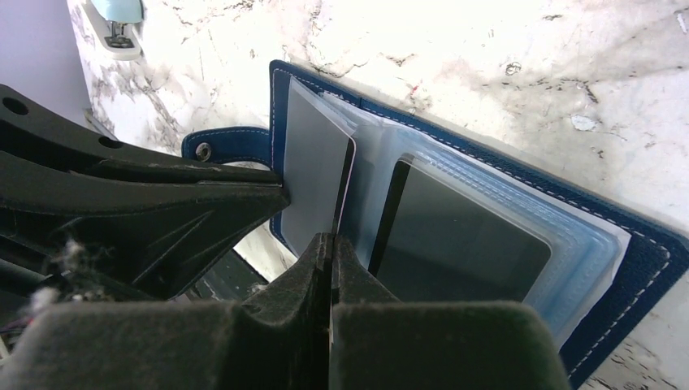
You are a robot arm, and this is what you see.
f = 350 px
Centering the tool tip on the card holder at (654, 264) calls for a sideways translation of 0.08 meters to the right.
